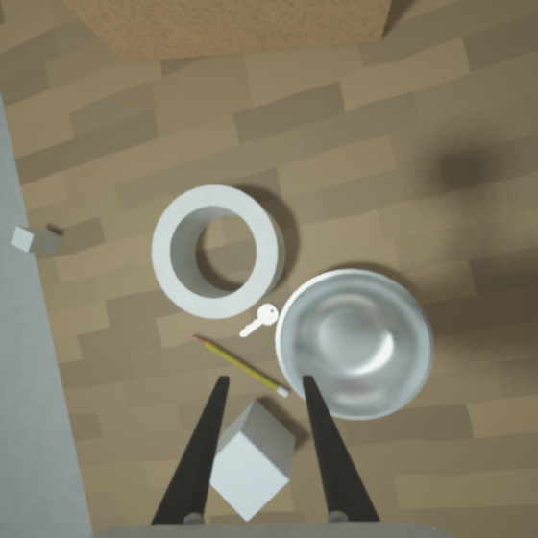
Sideways distance, fingertips to the roll of tape located at (182, 248)?
Answer: My estimate is 77 mm to the left.
Right or left: which way to slide the gripper toward the bowl located at (355, 343)?
Answer: I'm going with right.
Please report the left/right offset of the cube located at (253, 460) from the gripper.
Answer: Best guess: 10 mm to the left.
What move in the gripper's own frame would carry the fingertips to the point at (183, 12)?
Answer: To get to the point at (183, 12): 66 mm to the left, 253 mm up and 111 mm forward.
How far up or down in the gripper frame must the TCP shift to be aligned with the block located at (36, 240)?
Answer: Roughly 68 mm up.
95 mm forward along the gripper axis — would that still leave it short of the block located at (36, 240)?
Answer: Yes
